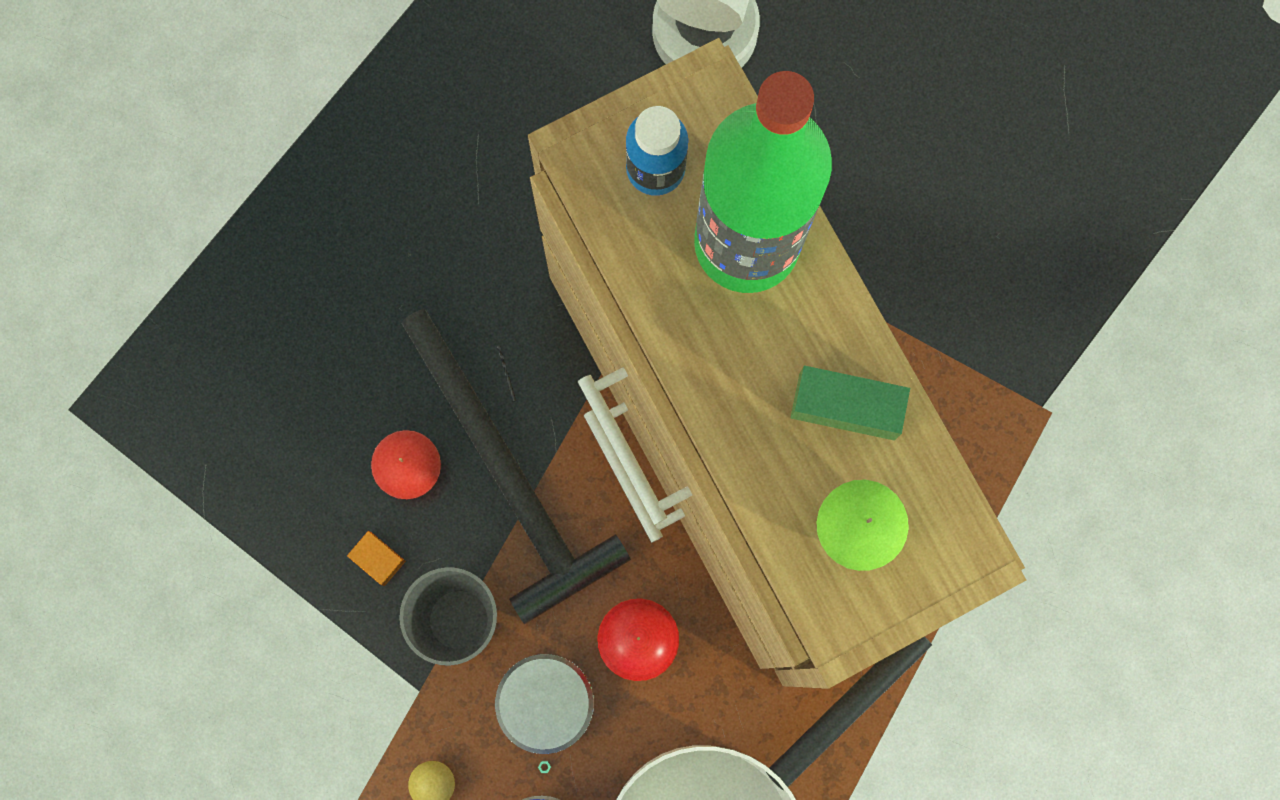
From the point at (657, 662) to the bottle at (656, 151) it is 0.5 m.
When the bottle at (656, 151) and the hammer at (513, 484) are compared by distance to the camera, the closer is the bottle.
The estimated depth of the cup at (448, 616) from the camera is 1.5 m.
Between the point at (198, 763) and the point at (602, 109), the one closer to the camera is the point at (602, 109).
